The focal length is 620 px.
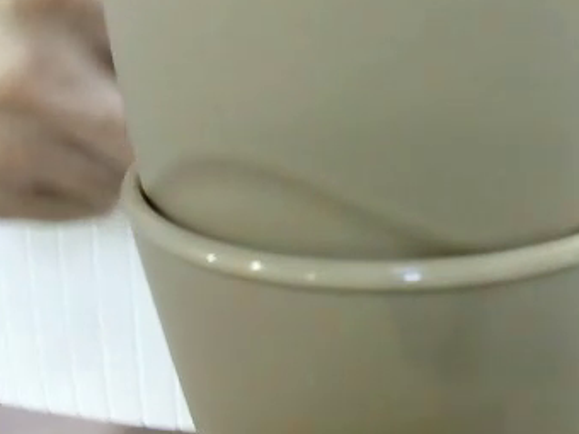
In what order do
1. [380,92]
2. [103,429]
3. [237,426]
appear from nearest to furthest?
[380,92] < [237,426] < [103,429]

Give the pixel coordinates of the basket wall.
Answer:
[72, 320]

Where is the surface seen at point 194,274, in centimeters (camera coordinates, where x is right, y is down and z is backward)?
(-1.1, 0.7, -7.1)

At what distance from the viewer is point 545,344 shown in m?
0.066

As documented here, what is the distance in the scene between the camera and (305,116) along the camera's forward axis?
6.0 centimetres

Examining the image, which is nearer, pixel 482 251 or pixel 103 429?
pixel 482 251

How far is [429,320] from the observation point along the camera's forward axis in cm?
6.2

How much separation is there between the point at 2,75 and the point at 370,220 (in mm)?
116

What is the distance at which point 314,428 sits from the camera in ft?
0.240

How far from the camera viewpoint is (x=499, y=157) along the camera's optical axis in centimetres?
5.8

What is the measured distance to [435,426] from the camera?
6.9 cm

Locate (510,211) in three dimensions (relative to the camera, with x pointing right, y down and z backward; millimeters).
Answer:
(23, 0, -61)

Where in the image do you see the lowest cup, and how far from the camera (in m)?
(394,371), 0.066 m

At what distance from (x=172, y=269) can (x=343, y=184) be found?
2.5 centimetres

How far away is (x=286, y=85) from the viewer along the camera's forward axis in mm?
59

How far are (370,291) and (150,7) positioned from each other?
1.49 inches

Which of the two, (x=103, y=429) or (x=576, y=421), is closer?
(x=576, y=421)

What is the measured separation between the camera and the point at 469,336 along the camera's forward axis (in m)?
0.063
